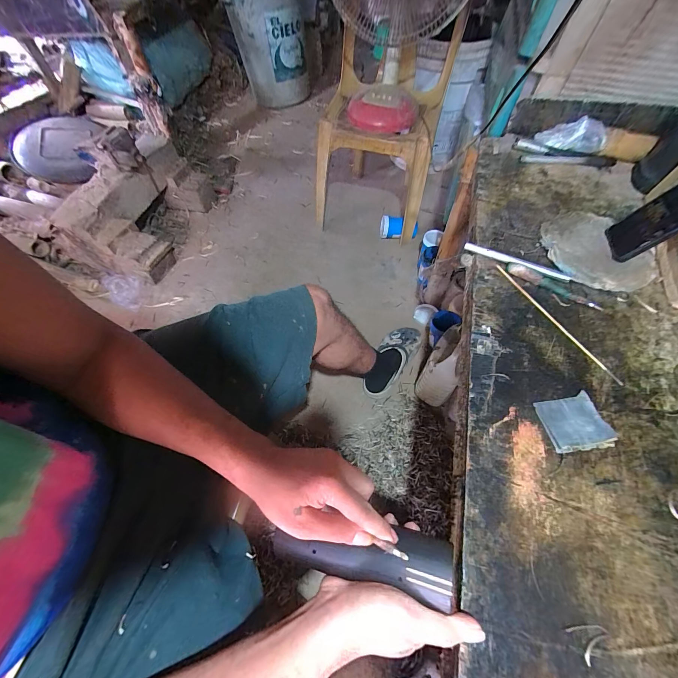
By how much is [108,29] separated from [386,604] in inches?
72.91

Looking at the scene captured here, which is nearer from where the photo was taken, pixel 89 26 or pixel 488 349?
pixel 488 349

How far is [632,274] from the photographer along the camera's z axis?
1.523ft

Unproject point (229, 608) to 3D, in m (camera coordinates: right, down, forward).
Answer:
(-0.116, 0.287, 0.316)

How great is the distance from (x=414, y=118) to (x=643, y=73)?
0.573 meters

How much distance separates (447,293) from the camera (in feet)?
3.333

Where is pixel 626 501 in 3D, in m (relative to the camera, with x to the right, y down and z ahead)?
(0.304, 0.172, 0.314)

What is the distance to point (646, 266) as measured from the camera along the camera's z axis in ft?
1.551

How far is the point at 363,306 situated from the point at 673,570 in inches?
35.84

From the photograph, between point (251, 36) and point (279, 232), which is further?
point (251, 36)

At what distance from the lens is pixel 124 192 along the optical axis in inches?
42.85

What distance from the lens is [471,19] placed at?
3.145 ft

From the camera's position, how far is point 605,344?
1.352 feet

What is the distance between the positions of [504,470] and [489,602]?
0.393 feet

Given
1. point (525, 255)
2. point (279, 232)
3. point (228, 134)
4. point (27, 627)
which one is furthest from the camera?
point (228, 134)

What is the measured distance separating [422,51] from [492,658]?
58.73 inches

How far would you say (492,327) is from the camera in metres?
0.422

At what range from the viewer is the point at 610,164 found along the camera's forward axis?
0.607 metres

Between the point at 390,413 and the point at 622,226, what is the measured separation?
652 mm

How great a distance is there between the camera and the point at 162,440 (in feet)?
1.012

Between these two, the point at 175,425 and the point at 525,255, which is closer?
the point at 175,425

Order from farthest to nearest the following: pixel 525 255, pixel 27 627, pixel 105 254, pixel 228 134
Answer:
pixel 228 134, pixel 105 254, pixel 525 255, pixel 27 627

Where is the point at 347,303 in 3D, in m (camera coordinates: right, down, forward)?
(0.031, -0.133, 1.100)
